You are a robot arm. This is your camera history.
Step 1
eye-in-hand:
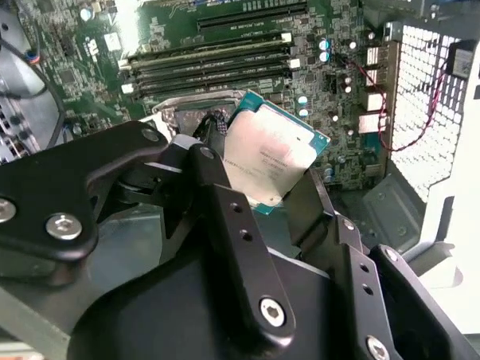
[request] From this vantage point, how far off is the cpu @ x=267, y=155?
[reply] Around 14.4 centimetres.
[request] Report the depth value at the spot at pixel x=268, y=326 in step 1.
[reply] It's roughly 6.1 centimetres from the lens.
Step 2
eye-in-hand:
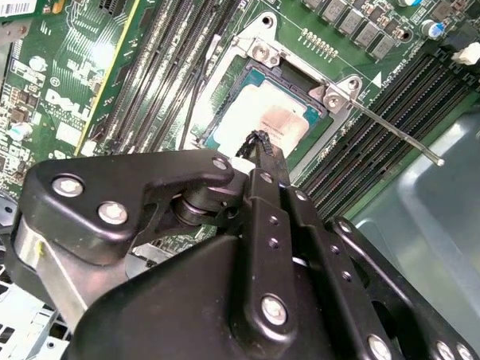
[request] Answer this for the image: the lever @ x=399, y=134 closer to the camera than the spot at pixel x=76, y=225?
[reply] no
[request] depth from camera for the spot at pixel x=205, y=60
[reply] 16.4 centimetres or so.
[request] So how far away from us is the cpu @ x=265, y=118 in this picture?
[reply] Roughly 17.3 centimetres.
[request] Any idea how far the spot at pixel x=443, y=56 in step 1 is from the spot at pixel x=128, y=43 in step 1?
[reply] They're about 23.9 centimetres apart.
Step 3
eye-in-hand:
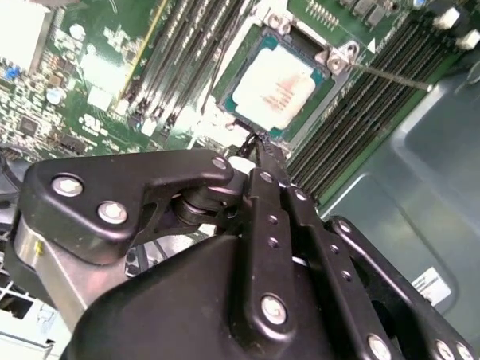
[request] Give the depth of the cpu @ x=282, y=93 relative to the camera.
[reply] 20.4 centimetres or so.
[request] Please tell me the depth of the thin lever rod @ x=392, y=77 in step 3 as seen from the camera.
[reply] That's 20.6 centimetres.
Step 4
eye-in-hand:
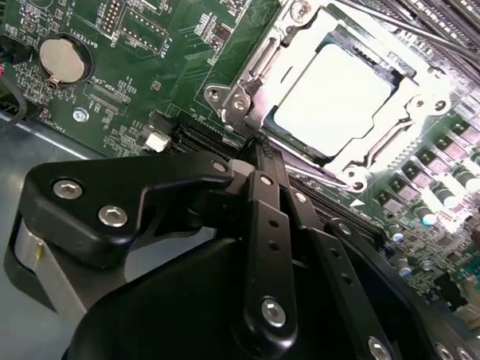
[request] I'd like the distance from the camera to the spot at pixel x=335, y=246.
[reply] The depth is 10.0 centimetres.
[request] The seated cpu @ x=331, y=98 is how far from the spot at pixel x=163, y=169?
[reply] Best guess: 8.7 centimetres.
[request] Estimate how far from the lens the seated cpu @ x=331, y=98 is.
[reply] Roughly 14.4 centimetres.
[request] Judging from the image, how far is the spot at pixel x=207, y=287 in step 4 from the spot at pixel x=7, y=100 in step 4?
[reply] Looks like 14.5 centimetres.
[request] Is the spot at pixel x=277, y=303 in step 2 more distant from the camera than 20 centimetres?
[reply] no
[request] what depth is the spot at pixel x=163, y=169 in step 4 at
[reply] About 9.9 centimetres.
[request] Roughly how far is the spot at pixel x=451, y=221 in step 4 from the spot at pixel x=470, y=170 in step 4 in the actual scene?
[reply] approx 3.6 centimetres
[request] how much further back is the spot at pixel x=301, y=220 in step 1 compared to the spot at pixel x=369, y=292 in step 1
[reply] By about 5.3 centimetres.
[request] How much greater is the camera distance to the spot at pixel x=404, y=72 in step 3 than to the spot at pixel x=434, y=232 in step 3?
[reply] Just about 4.0 centimetres.
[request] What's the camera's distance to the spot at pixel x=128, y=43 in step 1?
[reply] Approximately 27.4 centimetres.
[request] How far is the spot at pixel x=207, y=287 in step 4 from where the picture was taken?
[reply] Roughly 7.3 centimetres.
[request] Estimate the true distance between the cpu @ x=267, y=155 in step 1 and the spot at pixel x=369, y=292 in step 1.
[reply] Approximately 7.4 centimetres.
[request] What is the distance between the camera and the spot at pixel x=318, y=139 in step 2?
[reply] Close to 18.7 centimetres.
